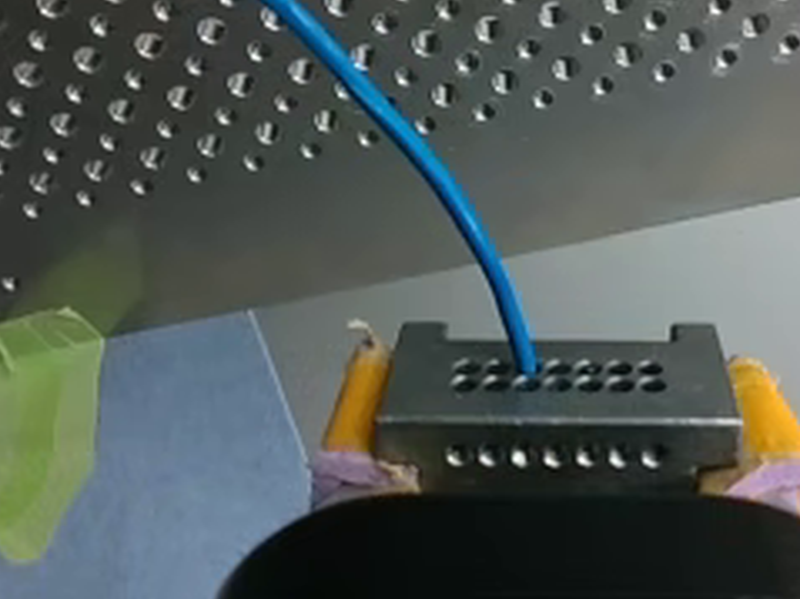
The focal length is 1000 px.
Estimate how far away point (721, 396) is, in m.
0.12
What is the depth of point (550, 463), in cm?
11.3
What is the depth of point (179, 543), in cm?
59.0
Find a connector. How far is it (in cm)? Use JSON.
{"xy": [553, 430], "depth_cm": 11.1}
